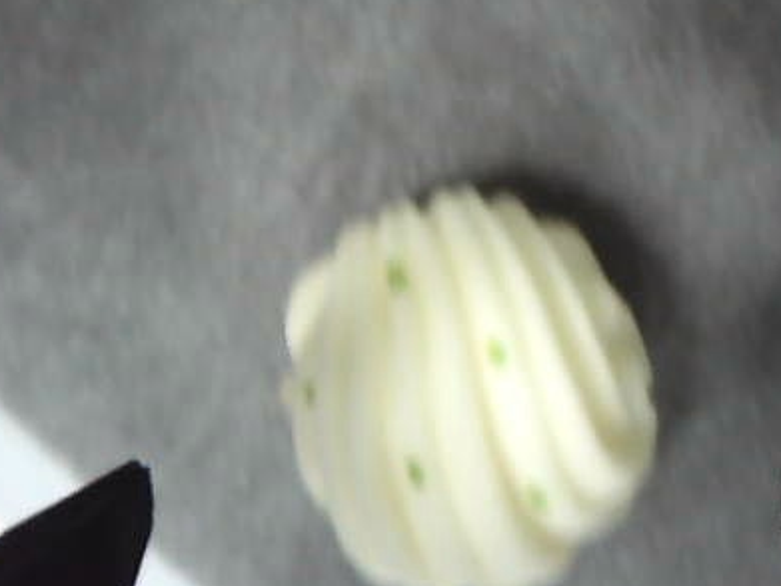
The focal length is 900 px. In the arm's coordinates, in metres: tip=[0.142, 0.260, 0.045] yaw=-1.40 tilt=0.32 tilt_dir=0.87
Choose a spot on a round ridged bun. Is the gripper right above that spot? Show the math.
Round ridged bun: at (472, 399)
Where the gripper would land: (474, 489)
Gap right in the picture: about 0.000 m
Gap up in the picture: about 0.013 m
Picture right, in the arm's axes = (cos(yaw), sin(yaw)) = (cos(-1.40), sin(-1.40)) = (0.170, -0.985)
Picture up, in the arm's axes = (-sin(yaw), cos(yaw)) = (0.985, 0.170)
Move = gap right * picture right + gap up * picture up = 0.000 * (0.170, -0.985) + 0.013 * (0.985, 0.170) = (0.013, 0.002) m
New position = tip + move = (0.142, 0.260) + (0.013, 0.002) = (0.155, 0.262) m
Length of the move = sqrt(0.013^2 + 0.002^2) = 0.013 m
Lined up (within 0.02 m)? 0.013 < 0.02, so yes
